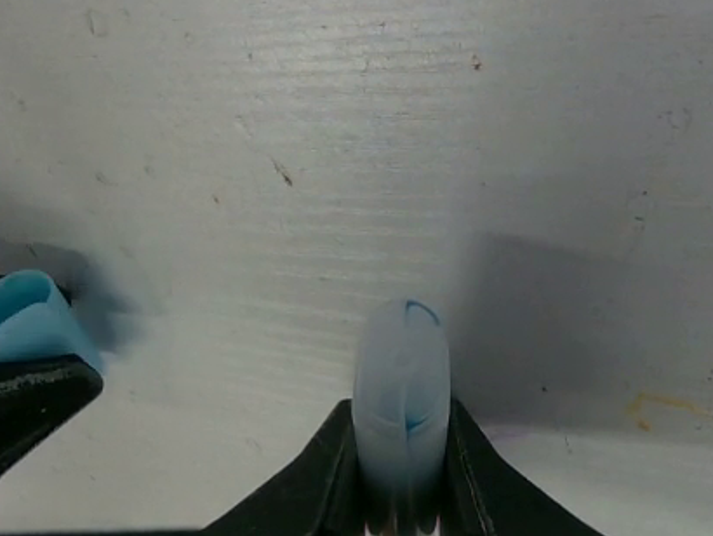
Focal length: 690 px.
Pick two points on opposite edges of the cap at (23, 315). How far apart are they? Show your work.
Actual span ≈ 2.1 cm
Edges: (21, 361), (27, 270)
Span in the image = √((27 - 21)² + (361 - 270)²) = 91 px
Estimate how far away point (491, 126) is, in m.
0.104
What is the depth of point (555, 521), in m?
0.086
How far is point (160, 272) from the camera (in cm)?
15.4
